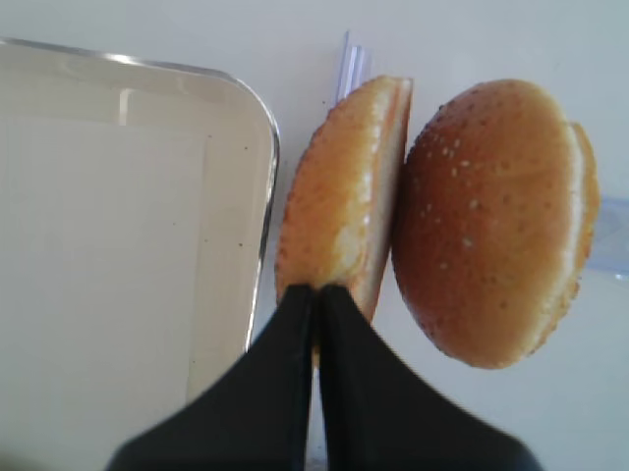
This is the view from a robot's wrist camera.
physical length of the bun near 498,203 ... 8.5 cm
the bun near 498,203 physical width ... 5.7 cm
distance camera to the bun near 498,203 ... 12.8 cm
